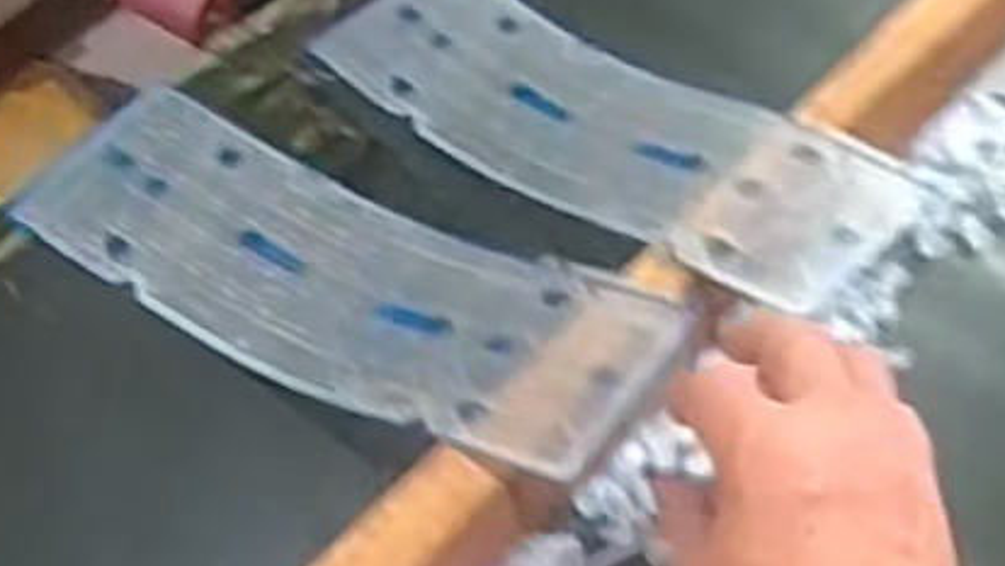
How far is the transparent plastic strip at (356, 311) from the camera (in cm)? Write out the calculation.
Edge pixels: (49, 168), (642, 418)
Actual size ~ 26.8 cm
Size in pixels = sqrt((642 - 49)**2 + (418 - 168)**2) = 644 px
Focal length ~ 1410 px
Depth = focal length * actual size / size in pixels = 1410 * 26.8 / 644 = 58.7 cm
